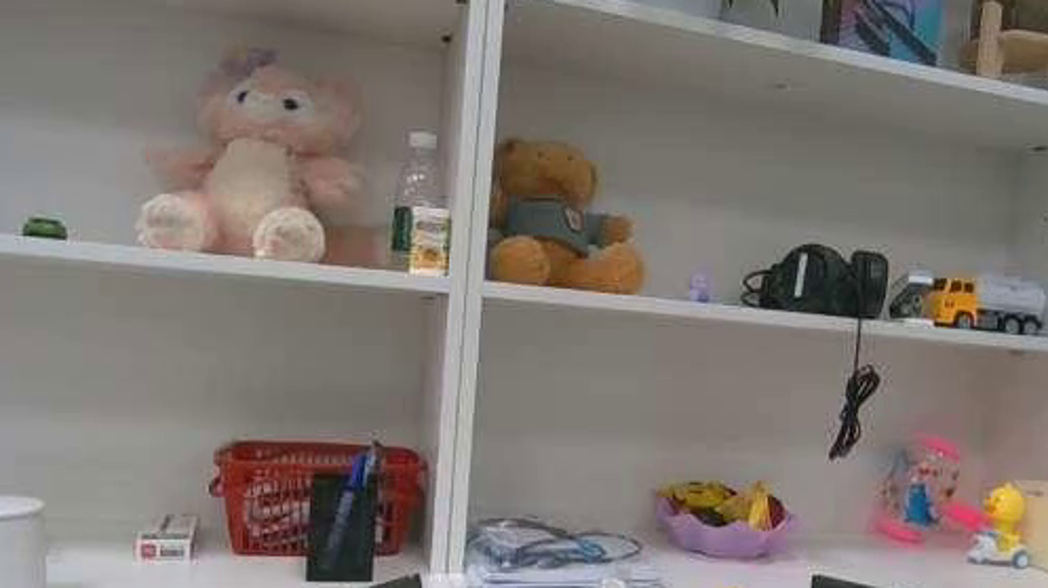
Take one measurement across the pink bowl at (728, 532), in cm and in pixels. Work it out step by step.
Physical size ≈ 17.7 cm
Endpoints: (660, 524), (787, 539)
Size in the image = √((787 − 660)² + (539 − 524)²) = 128 px
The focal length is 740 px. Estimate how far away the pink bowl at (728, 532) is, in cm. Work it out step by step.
Distance from the camera = focal length × physical size / size in the image = 740 × 17.7 / 128 = 102.3 cm
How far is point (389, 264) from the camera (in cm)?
92.5
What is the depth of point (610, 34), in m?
0.88
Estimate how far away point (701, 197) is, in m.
1.10
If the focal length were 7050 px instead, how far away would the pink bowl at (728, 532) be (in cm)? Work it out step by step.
Distance from the camera = focal length × physical size / size in the image = 7050 × 17.7 / 128 = 974.9 cm
